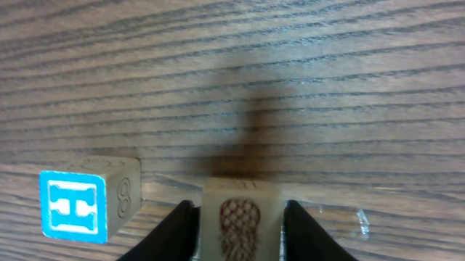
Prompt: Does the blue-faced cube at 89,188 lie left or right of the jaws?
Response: Left, that's it.

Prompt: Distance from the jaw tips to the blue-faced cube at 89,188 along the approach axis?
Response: 6 mm in the pointing direction.

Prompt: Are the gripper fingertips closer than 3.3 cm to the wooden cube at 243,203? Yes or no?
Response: yes

